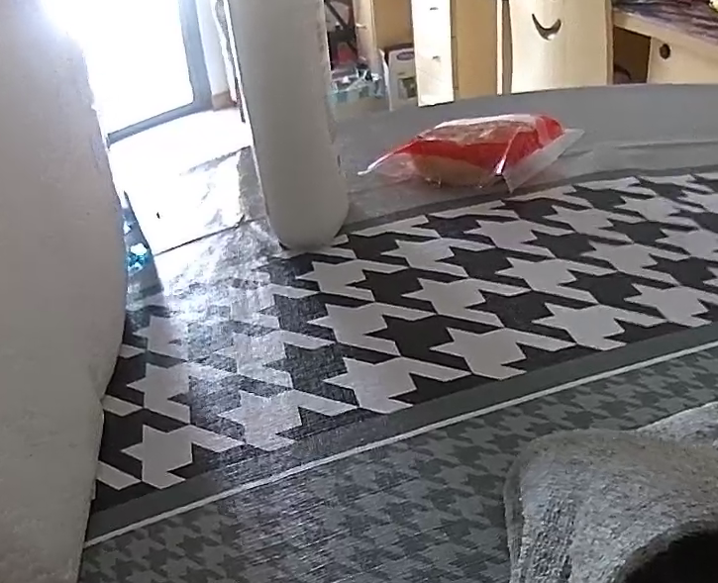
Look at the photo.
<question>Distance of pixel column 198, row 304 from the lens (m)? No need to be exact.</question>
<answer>0.25</answer>
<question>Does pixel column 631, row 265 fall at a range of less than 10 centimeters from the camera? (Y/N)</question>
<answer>N</answer>
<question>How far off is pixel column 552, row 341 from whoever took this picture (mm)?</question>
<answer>192</answer>
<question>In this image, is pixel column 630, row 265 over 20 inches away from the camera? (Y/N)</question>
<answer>N</answer>
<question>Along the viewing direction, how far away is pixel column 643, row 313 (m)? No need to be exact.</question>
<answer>0.20</answer>
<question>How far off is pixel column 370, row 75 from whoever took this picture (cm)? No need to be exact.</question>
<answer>248</answer>
